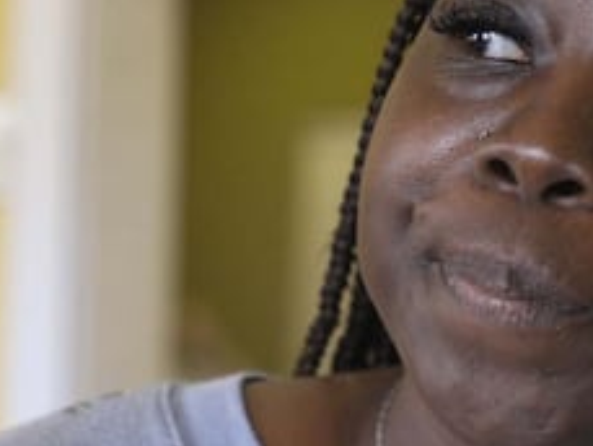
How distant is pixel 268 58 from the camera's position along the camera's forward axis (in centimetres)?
934

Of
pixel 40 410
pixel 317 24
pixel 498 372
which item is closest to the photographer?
pixel 498 372

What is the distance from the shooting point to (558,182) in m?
1.07

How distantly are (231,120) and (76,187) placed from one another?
668cm

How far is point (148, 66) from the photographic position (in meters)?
2.95

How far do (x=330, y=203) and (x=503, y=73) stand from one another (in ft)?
26.4

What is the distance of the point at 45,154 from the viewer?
2878mm

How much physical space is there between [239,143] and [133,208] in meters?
6.57

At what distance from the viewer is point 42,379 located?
9.41 feet

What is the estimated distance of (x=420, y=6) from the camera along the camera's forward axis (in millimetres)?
1378

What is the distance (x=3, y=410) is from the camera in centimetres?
292

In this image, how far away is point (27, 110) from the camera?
290cm

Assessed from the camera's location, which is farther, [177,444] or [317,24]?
[317,24]

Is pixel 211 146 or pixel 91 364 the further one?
pixel 211 146

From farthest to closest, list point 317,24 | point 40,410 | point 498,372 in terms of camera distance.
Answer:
1. point 317,24
2. point 40,410
3. point 498,372

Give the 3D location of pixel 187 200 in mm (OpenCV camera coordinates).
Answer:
(-462, -94, 9662)

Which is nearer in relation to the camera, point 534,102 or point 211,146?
point 534,102

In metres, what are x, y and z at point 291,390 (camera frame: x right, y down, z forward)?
(0.00, 0.10, 1.30)

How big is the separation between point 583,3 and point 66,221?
1.81 m

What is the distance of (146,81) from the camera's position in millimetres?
2944

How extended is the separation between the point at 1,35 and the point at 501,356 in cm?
197

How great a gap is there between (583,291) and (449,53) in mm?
173

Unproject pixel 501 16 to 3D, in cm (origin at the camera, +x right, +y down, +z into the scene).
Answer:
(10, -10, 114)
